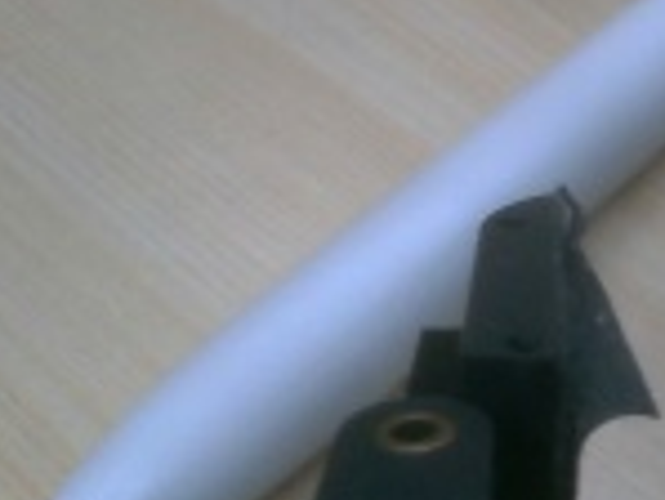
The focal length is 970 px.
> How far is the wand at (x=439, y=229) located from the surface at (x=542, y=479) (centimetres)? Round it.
9cm
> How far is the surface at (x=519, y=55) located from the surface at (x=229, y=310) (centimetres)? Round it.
8cm
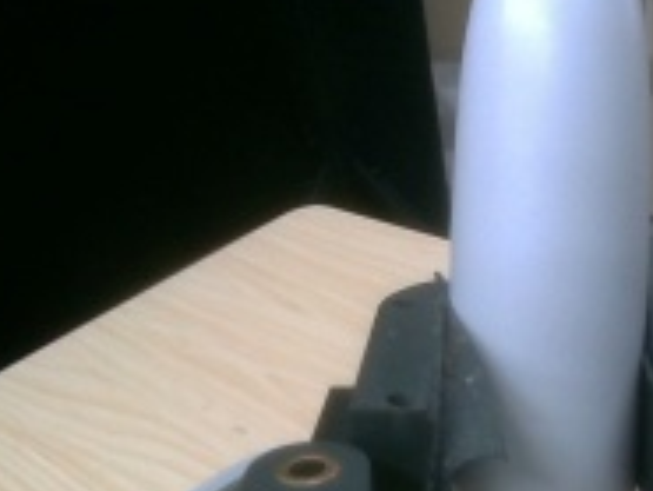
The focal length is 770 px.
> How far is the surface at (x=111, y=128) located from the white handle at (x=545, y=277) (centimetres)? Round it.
87cm
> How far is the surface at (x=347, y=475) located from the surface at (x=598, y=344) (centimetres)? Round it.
3cm
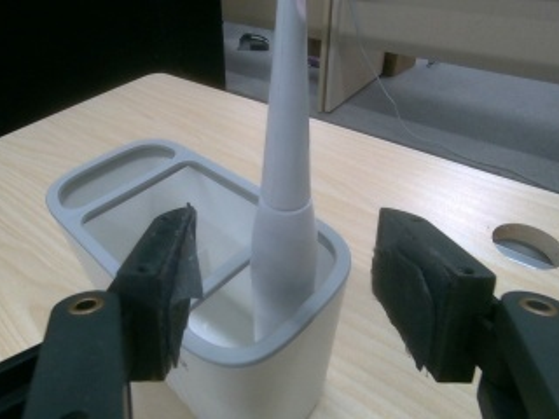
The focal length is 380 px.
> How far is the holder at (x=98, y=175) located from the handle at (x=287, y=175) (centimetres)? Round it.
14cm
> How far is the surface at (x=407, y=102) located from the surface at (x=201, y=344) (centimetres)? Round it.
192cm
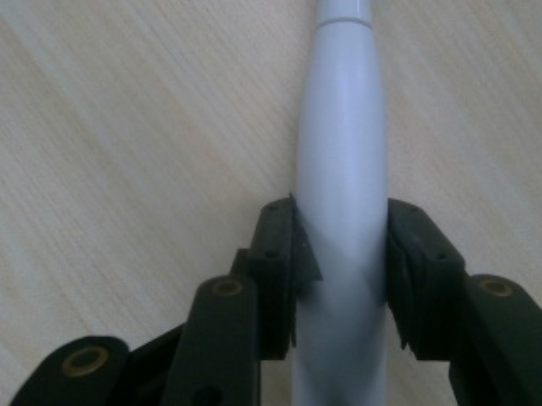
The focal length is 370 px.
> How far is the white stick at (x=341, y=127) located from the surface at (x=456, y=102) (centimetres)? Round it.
5cm
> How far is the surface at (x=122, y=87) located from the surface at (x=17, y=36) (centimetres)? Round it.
3cm
